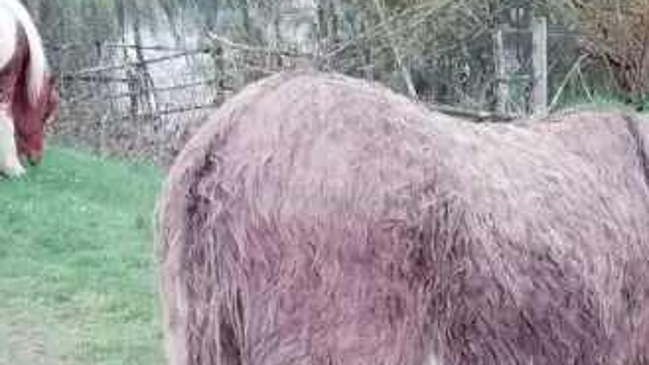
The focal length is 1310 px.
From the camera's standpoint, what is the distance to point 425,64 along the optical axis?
45.4 feet

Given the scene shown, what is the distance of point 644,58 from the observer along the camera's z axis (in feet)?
41.9

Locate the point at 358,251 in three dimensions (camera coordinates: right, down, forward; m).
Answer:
(0.07, 0.14, 2.61)

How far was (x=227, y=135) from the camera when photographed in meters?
2.74

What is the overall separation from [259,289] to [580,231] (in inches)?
28.2

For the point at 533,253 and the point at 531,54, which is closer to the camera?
the point at 533,253

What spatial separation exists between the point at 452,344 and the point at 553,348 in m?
0.24

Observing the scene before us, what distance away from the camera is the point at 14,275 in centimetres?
704

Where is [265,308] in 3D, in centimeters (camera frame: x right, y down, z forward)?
(-12, 25, 266)

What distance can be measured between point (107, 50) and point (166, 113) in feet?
6.82

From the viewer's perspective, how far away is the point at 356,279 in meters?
2.61

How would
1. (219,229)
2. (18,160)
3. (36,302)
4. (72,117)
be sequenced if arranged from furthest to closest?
(72,117), (18,160), (36,302), (219,229)

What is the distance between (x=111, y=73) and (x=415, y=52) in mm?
3193

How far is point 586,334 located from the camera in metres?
2.83

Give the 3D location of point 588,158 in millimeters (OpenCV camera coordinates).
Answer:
(610, -55, 2985)

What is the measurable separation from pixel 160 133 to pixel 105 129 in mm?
596

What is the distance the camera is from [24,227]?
25.6 feet

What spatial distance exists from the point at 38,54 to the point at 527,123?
20.6 feet

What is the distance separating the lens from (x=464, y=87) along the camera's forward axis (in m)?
13.8

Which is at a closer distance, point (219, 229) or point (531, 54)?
point (219, 229)

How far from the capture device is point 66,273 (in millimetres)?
6976

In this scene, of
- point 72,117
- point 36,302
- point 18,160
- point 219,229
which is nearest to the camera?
point 219,229

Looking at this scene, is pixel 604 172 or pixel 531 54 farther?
pixel 531 54
